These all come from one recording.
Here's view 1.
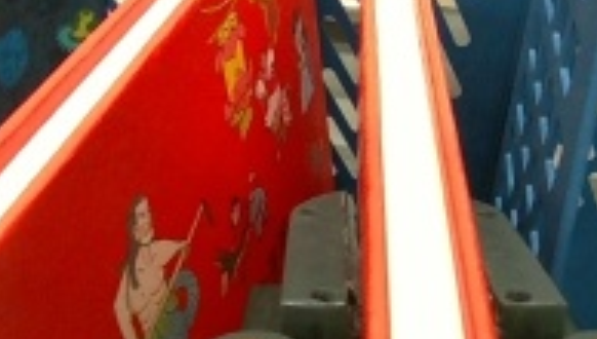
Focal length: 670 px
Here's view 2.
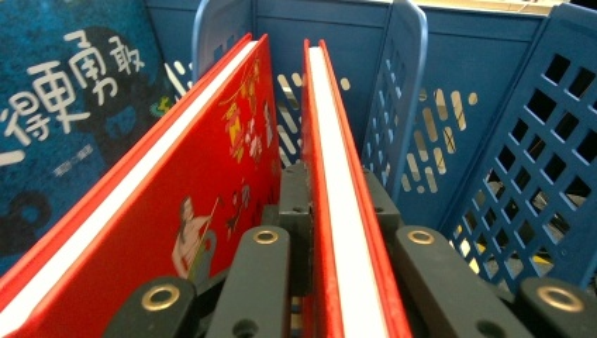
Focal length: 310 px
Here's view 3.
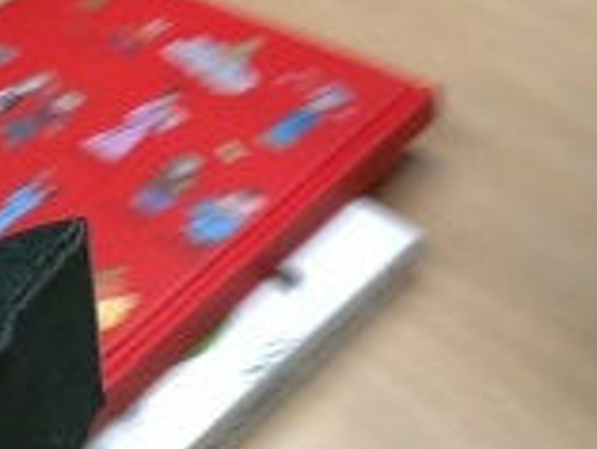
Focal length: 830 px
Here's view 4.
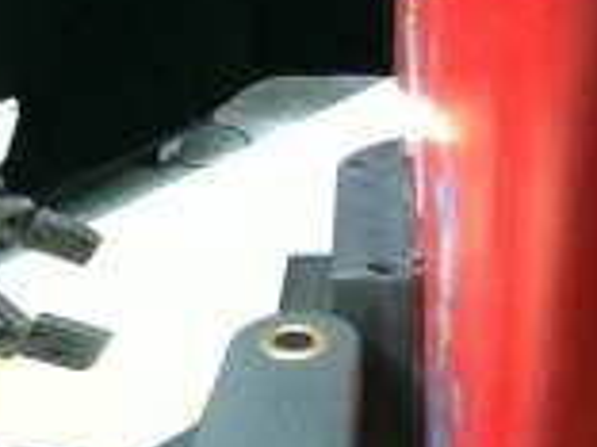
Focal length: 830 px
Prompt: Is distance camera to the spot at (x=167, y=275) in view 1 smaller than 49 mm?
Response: Nope

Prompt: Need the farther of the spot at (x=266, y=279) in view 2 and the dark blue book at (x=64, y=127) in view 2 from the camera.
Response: In terms of distance to the camera, between the spot at (x=266, y=279) in view 2 and the dark blue book at (x=64, y=127) in view 2 the larger belongs to the dark blue book at (x=64, y=127) in view 2.

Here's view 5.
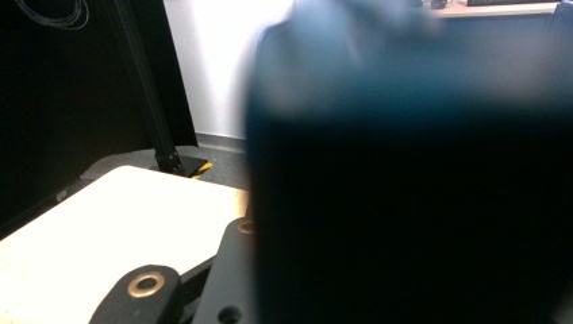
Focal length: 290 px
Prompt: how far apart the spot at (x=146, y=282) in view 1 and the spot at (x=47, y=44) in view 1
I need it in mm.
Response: The spot at (x=146, y=282) in view 1 and the spot at (x=47, y=44) in view 1 are 130 mm apart.

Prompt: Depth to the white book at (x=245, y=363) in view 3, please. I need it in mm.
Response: The white book at (x=245, y=363) in view 3 is at a depth of 207 mm.

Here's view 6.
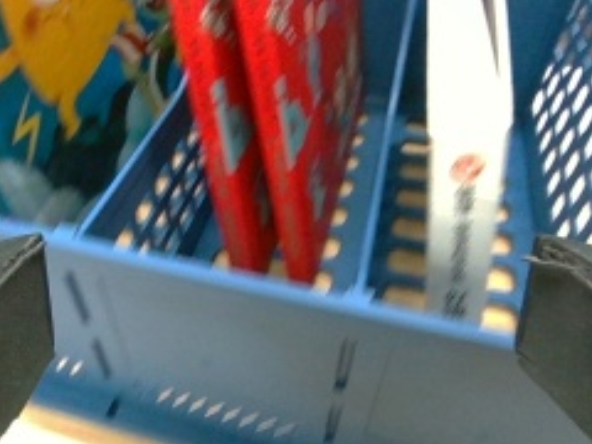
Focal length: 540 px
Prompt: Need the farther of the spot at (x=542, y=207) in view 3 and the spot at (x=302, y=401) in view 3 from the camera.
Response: Of the spot at (x=542, y=207) in view 3 and the spot at (x=302, y=401) in view 3, the one farther from the camera is the spot at (x=542, y=207) in view 3.

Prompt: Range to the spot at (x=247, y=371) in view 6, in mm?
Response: The estimated depth of the spot at (x=247, y=371) in view 6 from the camera is 162 mm.

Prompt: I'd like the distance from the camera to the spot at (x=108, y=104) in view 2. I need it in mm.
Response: The spot at (x=108, y=104) in view 2 appears at a camera distance of 159 mm.

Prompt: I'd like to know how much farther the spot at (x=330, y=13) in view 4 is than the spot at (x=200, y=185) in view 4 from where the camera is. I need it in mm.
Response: Seen from the camera, the spot at (x=330, y=13) in view 4 lies further off than the spot at (x=200, y=185) in view 4 by about 1193 mm.

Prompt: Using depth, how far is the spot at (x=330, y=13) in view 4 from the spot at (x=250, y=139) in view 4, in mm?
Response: Taking depth into account, the spot at (x=330, y=13) in view 4 and the spot at (x=250, y=139) in view 4 are 363 mm apart.

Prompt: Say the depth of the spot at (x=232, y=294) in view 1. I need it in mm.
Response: In camera coordinates, the spot at (x=232, y=294) in view 1 has a depth of 122 mm.

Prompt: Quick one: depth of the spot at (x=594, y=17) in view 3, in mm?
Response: Seen from the camera, the spot at (x=594, y=17) in view 3 lies at a depth of 328 mm.

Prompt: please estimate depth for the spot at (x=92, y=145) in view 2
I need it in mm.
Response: The z-distance from the camera to the spot at (x=92, y=145) in view 2 is 150 mm.

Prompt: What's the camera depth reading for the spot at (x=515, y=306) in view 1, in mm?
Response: The spot at (x=515, y=306) in view 1 sits 72 mm from the camera.

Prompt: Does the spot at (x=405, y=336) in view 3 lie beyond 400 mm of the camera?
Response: Nope

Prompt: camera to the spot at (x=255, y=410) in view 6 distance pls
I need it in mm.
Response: Relative to the camera, the spot at (x=255, y=410) in view 6 sits at a depth of 178 mm.

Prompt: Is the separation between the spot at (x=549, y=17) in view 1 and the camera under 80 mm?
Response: Nope

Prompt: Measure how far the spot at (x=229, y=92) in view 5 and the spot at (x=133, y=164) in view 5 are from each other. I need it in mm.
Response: The distance of the spot at (x=229, y=92) in view 5 from the spot at (x=133, y=164) in view 5 is about 693 mm.

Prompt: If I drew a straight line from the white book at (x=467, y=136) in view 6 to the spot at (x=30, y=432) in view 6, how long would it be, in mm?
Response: The distance of the white book at (x=467, y=136) in view 6 from the spot at (x=30, y=432) in view 6 is about 190 mm.

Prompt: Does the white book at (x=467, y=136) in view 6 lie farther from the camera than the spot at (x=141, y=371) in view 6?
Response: Nope

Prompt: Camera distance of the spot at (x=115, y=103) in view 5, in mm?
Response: Relative to the camera, the spot at (x=115, y=103) in view 5 sits at a depth of 1495 mm.

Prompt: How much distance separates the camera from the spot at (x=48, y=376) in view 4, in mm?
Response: The distance from the camera to the spot at (x=48, y=376) in view 4 is 451 mm.

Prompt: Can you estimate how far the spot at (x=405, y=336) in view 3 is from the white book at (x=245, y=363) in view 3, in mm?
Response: Taking depth into account, the white book at (x=245, y=363) in view 3 and the spot at (x=405, y=336) in view 3 are 48 mm apart.

